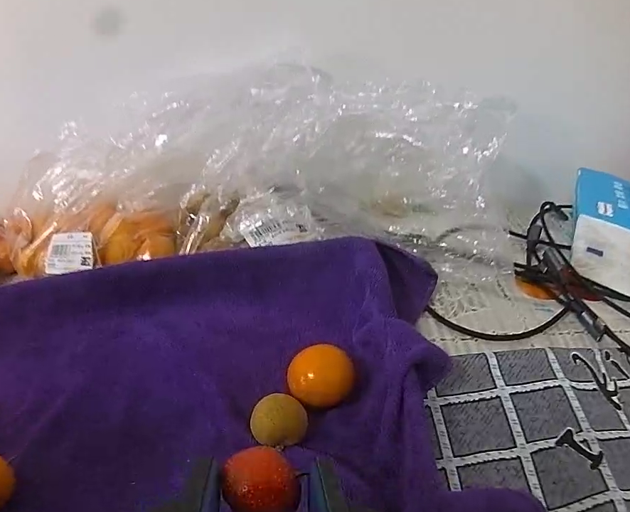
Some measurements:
In camera coordinates, the checked tablecloth at <575, 488> has a depth of 17 cm.
Seen from the camera, the orange at <321, 374> lies at a depth of 21 cm.
Looking through the camera, the point at <98, 205> is about 36 cm away.
Of the two, the small greenish fruit at <278, 420> and the purple towel at <141, 367>, the one nearest the camera is the small greenish fruit.
The point at <357, 216> is at a depth of 34 cm.
The distance between the lens and the red fruit at <260, 488> is 10 cm.
The distance separating the orange at <321, 374> and the checked tablecloth at <575, 488> is roughly 15 cm.
